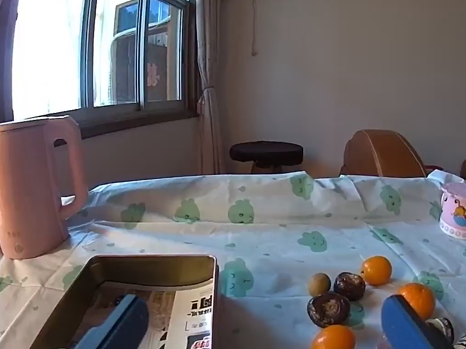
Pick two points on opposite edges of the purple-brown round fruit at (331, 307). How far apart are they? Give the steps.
Real size ≈ 4.2 cm
Endpoints: (307, 313), (350, 304)
Apparent size = √((350 − 307)² + (313 − 304)²) = 44 px
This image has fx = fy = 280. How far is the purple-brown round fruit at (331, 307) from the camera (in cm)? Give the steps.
Depth = focal length × real size / apparent size = 280 × 4.2 / 44 = 26.7 cm
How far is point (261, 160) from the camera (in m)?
2.136
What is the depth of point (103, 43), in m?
1.244
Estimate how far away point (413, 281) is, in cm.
31.6
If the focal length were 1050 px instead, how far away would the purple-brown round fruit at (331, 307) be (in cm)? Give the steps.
Depth = focal length × real size / apparent size = 1050 × 4.2 / 44 = 100.2 cm
